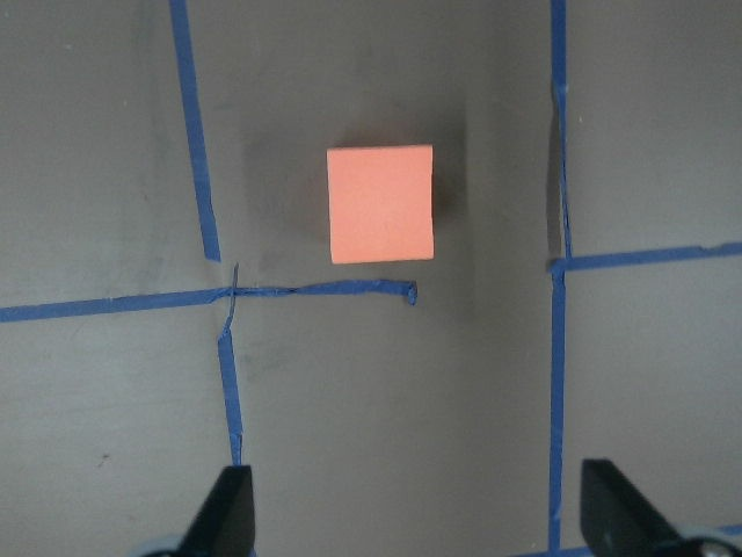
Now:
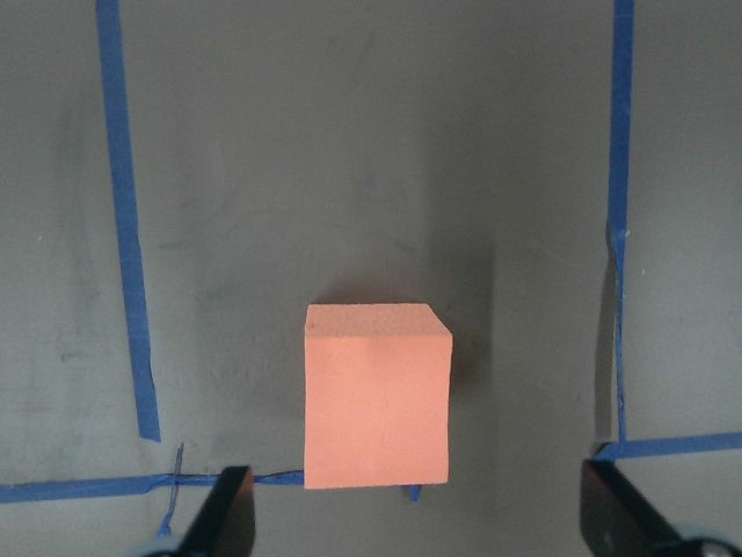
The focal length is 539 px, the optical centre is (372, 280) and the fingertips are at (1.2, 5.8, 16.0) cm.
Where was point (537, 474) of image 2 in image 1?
[505, 283]
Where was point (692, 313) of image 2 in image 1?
[620, 153]
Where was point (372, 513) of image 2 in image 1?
[381, 316]
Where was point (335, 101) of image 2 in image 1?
out of view
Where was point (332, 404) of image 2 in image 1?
[349, 201]
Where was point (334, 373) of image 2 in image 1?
[349, 179]
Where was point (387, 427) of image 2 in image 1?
[389, 217]
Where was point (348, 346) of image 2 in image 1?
[358, 160]
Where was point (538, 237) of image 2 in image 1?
[498, 93]
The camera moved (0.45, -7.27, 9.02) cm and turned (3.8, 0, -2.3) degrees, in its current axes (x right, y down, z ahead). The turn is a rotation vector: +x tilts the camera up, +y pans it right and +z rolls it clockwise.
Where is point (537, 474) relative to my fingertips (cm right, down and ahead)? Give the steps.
In image 1: (505, 283)
Lens distortion: small
Corrected for the turn = (505, 283) rotated by (-3.8, 0, 2.3) degrees = (504, 324)
Parallax in y = 324 - 474 = -150 px
Pixels from centre = 324 - 280 = 44 px
Depth = (focal length * move down - pixels from centre * move ahead) / parallax = (539 * (-7.27) - 44 * 9.02) / (-150) = (-3918.53 - 396.88) / (-150) = -4315.41 / (-150) = 28.8 cm
Right of the camera = (x - centre x) * depth / focal length = (537 - 372) * 28.8 / 539 = 8.8 cm
Down from the camera = (y - centre y) * depth / focal length = (474 - 280) * 28.8 / 539 = 10.4 cm
Offset = (right, down, depth) - fingertips = (8.8, 10.4, 28.8) - (1.2, 5.8, 16.0) = (7.6, 4.6, 12.8) cm
Is that point where the fingertips would close? no
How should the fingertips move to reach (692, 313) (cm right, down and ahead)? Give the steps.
In image 1: (620, 153)
Lens distortion: small
Corrected for the turn = (620, 153) rotated by (-3.8, 0, 2.3) degrees = (621, 200)
Parallax in y = 200 - 313 = -113 px
Pixels from centre = 200 - 280 = -80 px
Depth = (focal length * move down - pixels from centre * move ahead) / parallax = (539 * (-7.27) - (-80) * 9.02) / (-113) = (-3918.53 - (-721.6)) / (-113) = -3196.93 / (-113) = 28.3 cm
Right of the camera = (x - centre x) * depth / focal length = (692 - 372) * 28.3 / 539 = 16.8 cm
Down from the camera = (y - centre y) * depth / focal length = (313 - 280) * 28.3 / 539 = 1.7 cm
Offset = (right, down, depth) - fingertips = (16.8, 1.7, 28.3) - (1.2, 5.8, 16.0) = (15.6, -4.1, 12.3) cm
Is that point where the fingertips would close? no
